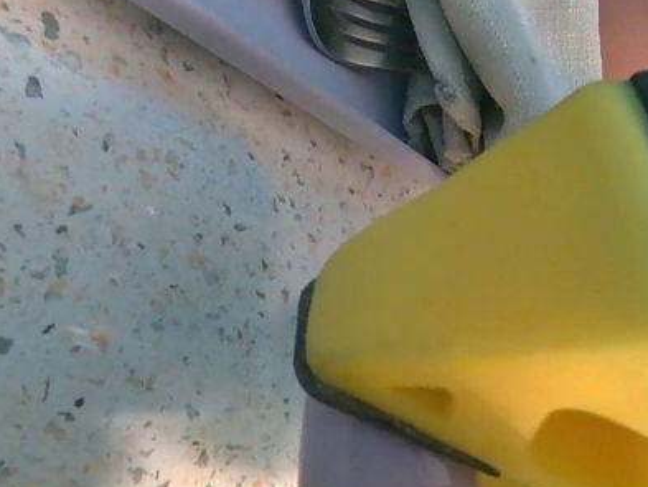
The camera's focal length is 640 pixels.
What's the distance to the fork near x=340, y=9 from the camera position in inches? Number only.
Answer: 6
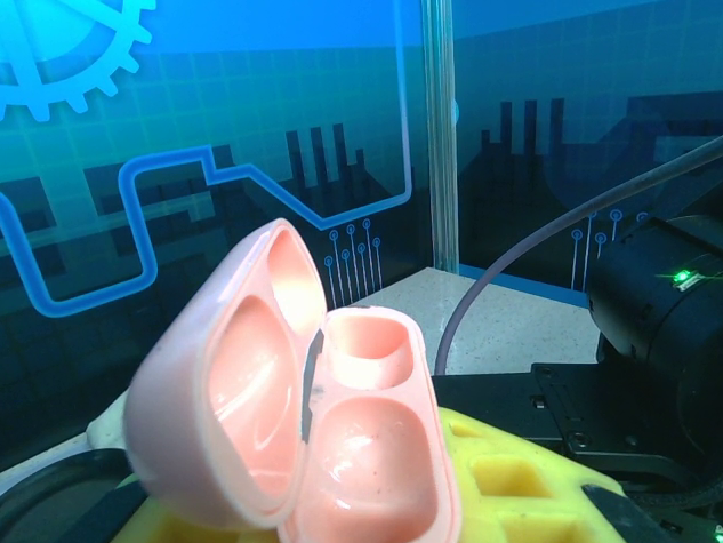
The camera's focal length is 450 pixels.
What's the distance to the surface at x=46, y=44 from the camera position in inches? Number only.
Answer: 17
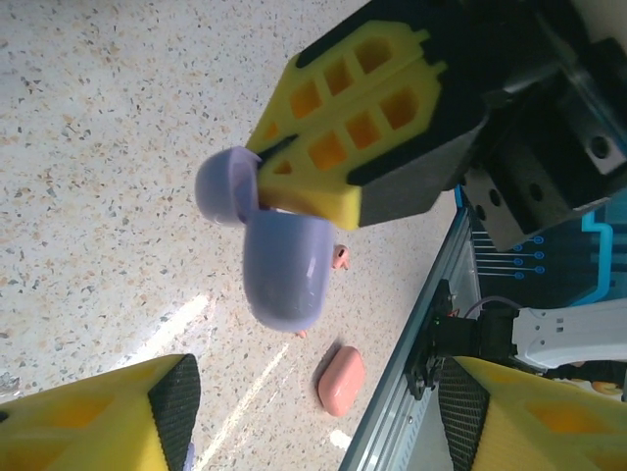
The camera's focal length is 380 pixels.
What's the distance to the aluminium frame rail near x=401, y=356 from the camera position in inches? Number only.
Answer: 20
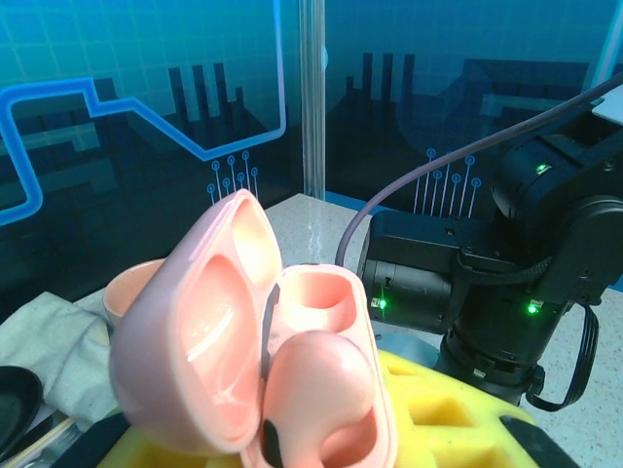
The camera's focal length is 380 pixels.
What's the distance to the earbud near x=321, y=374 from the camera position in inches? Number only.
Answer: 2
